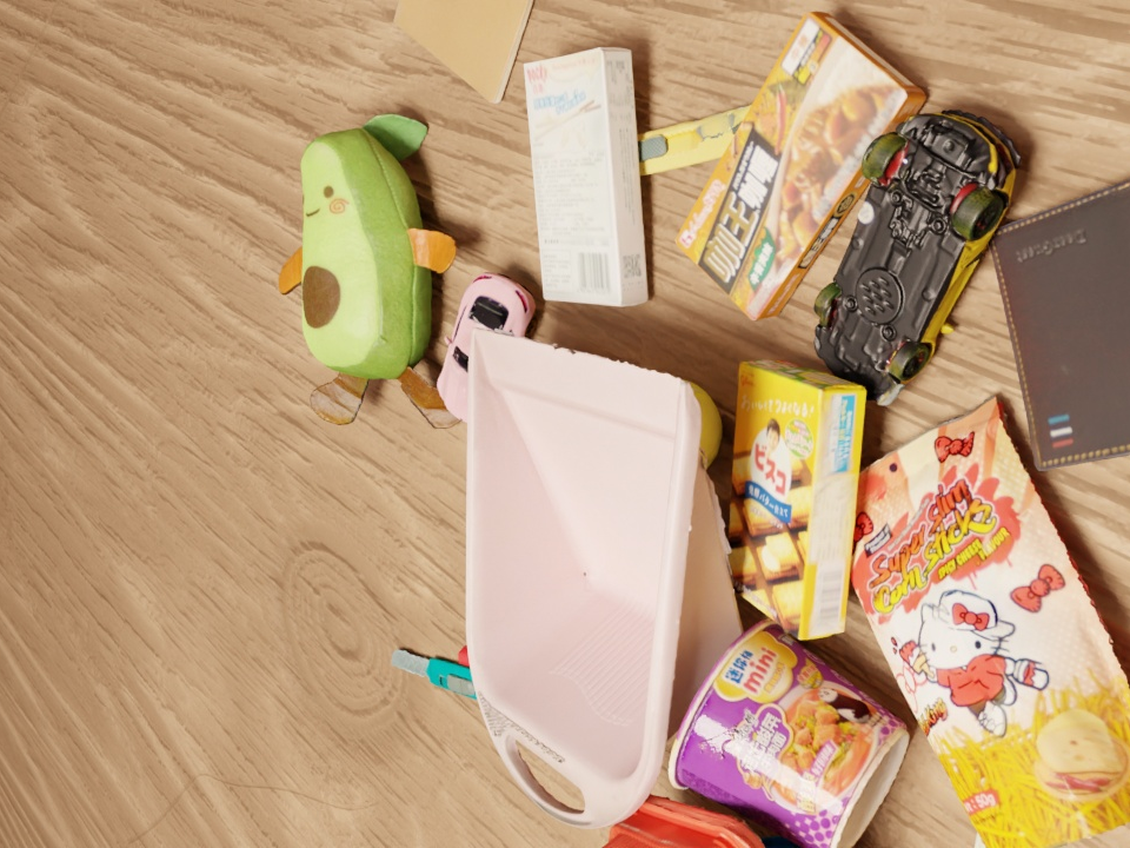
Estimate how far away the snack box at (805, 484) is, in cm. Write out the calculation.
Edge pixels: (817, 371), (799, 639)
Real size ≈ 15.0 cm
Apparent size = √((817 − 799)² + (639 − 371)²) = 269 px
Focal length ≈ 1080 px
Depth = focal length × real size / apparent size = 1080 × 15.0 / 269 = 60.2 cm
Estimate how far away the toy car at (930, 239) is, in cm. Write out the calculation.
Edge pixels: (973, 114), (837, 377)
Real size ≈ 15.0 cm
Apparent size = √((973 − 837)² + (377 − 114)²) = 296 px
Depth = focal length × real size / apparent size = 1080 × 15.0 / 296 = 54.7 cm
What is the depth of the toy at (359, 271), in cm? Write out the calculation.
Edge pixels: (347, 130), (349, 424)
Real size ≈ 23.1 cm
Apparent size = √((349 − 347)² + (424 − 130)²) = 294 px
Depth = focal length × real size / apparent size = 1080 × 23.1 / 294 = 84.9 cm
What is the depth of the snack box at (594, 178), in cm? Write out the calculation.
Edge pixels: (576, 53), (597, 305)
Real size ≈ 16.4 cm
Apparent size = √((597 − 576)² + (305 − 53)²) = 253 px
Depth = focal length × real size / apparent size = 1080 × 16.4 / 253 = 70.0 cm
